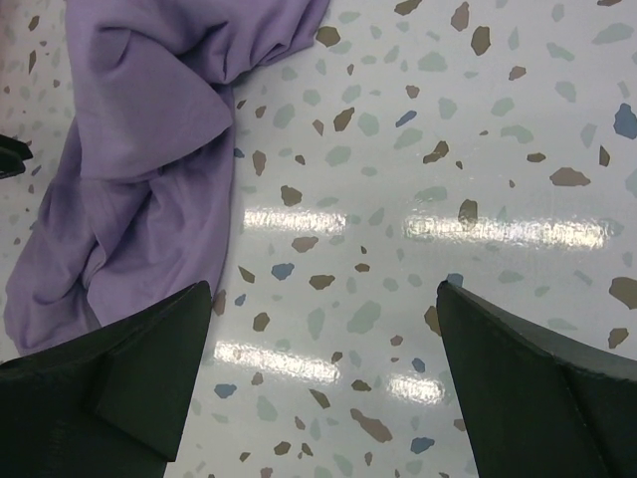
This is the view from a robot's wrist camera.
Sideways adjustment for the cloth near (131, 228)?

left 6.1 in

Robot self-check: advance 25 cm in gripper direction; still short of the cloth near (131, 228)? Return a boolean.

false

